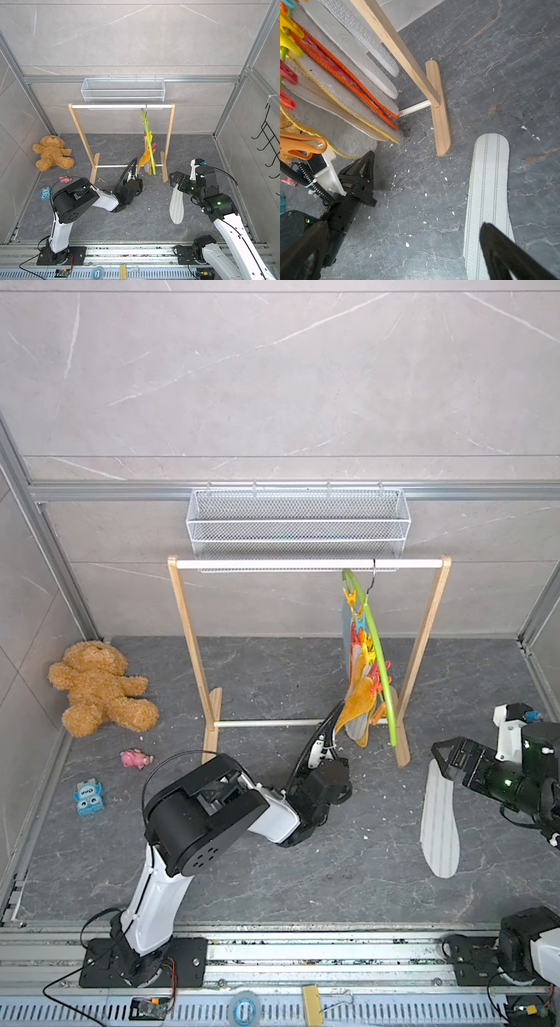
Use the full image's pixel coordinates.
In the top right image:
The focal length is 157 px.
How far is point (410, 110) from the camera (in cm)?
36.6
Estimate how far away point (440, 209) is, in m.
0.295
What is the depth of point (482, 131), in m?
0.293
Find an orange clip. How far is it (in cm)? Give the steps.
Location: (287, 143)
Opposite edges: (287, 153), (290, 132)
Apparent size = sqrt((290 - 287)^2 + (153 - 132)^2) = 21 px
Physical size: about 2.0 cm
Depth = focal length * physical size / apparent size = 157 * 2.0 / 21 = 15.0 cm
